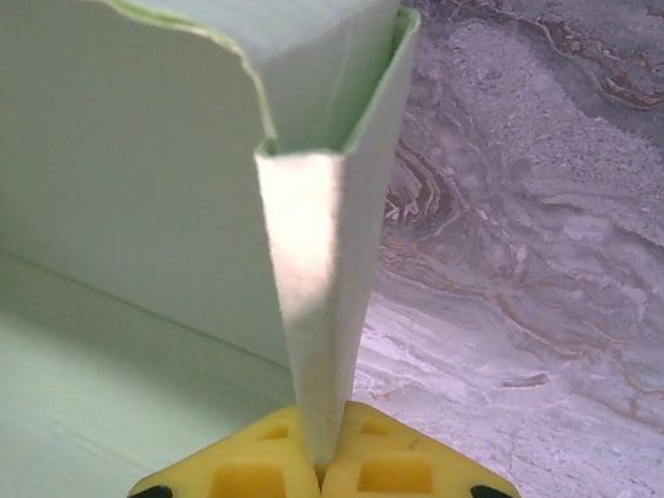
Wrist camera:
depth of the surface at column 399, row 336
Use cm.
About 28.9 cm

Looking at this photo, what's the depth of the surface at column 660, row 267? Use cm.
About 26.1 cm

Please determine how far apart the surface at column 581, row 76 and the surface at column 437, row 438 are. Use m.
About 0.228 m

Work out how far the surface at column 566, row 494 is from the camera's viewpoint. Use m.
About 0.253 m

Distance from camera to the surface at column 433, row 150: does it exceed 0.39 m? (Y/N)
N

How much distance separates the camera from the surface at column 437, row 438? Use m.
About 0.274 m

